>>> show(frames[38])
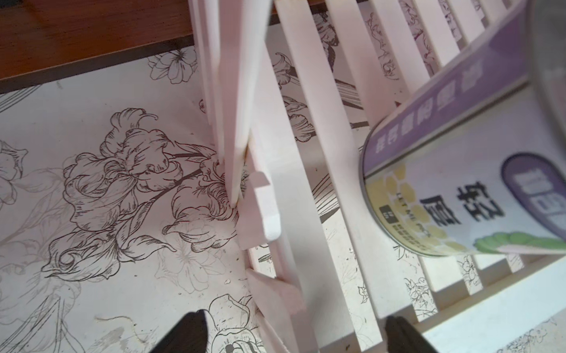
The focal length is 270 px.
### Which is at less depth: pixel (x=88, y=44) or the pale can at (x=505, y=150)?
pale can at (x=505, y=150)

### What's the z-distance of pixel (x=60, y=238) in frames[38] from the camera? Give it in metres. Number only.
0.216

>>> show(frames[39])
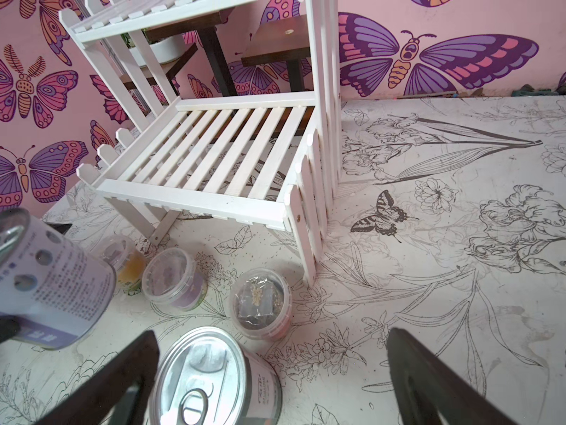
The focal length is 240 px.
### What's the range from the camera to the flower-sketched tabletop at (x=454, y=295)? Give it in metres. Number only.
0.281

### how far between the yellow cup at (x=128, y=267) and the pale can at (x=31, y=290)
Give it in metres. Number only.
0.201

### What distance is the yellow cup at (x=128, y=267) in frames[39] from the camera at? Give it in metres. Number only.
0.348

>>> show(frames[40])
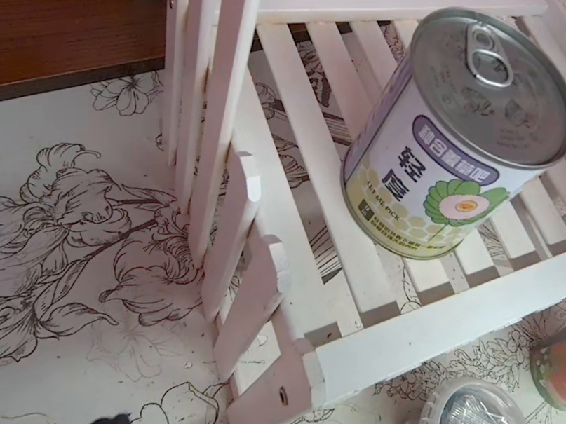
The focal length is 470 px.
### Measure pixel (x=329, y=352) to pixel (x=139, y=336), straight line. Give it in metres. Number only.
0.166

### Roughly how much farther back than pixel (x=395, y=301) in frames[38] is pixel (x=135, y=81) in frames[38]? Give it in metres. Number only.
0.139

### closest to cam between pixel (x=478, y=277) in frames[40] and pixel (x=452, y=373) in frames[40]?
pixel (x=478, y=277) in frames[40]

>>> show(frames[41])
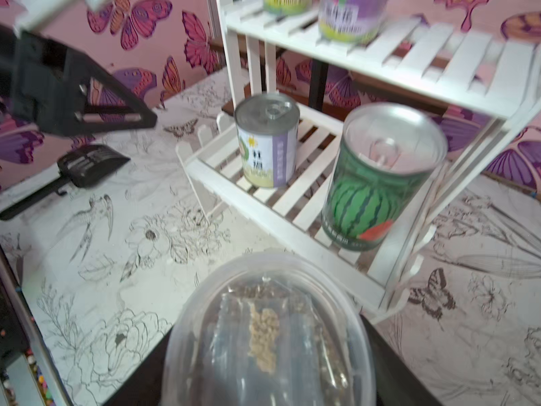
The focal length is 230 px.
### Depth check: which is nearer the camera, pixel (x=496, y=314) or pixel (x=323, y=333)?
pixel (x=323, y=333)

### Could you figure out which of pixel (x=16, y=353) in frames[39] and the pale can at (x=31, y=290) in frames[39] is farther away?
pixel (x=16, y=353) in frames[39]

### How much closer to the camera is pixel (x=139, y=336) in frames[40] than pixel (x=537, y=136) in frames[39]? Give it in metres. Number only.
0.068

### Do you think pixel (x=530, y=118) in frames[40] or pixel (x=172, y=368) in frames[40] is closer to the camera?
pixel (x=530, y=118) in frames[40]

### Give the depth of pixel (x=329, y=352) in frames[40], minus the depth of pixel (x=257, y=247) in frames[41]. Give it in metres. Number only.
-0.213

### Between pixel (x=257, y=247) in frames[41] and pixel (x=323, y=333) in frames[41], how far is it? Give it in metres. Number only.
0.320

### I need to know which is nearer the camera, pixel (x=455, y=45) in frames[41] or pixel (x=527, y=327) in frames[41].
pixel (x=455, y=45) in frames[41]

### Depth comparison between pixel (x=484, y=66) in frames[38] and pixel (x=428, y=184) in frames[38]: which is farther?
pixel (x=428, y=184) in frames[38]

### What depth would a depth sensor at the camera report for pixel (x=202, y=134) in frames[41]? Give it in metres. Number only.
0.316

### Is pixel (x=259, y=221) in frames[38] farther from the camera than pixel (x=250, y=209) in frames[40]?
No.

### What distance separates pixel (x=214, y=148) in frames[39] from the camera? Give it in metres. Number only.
0.325

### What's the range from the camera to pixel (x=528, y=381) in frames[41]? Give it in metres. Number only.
0.287

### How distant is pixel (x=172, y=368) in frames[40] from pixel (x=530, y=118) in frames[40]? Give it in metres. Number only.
0.247

